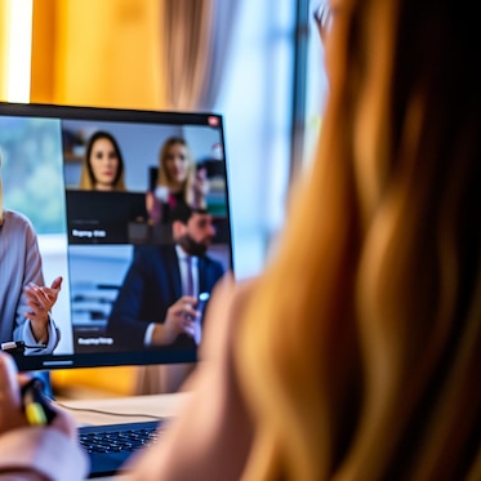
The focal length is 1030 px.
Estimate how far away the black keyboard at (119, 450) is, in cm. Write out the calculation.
Edge pixels: (78, 432), (161, 425)
Physical size ≈ 10.5 cm
Apparent size = √((161 − 78)² + (432 − 425)²) = 83 px
Distance from the camera = focal length × physical size ÷ apparent size = 1030 × 10.5 ÷ 83 = 130.3 cm
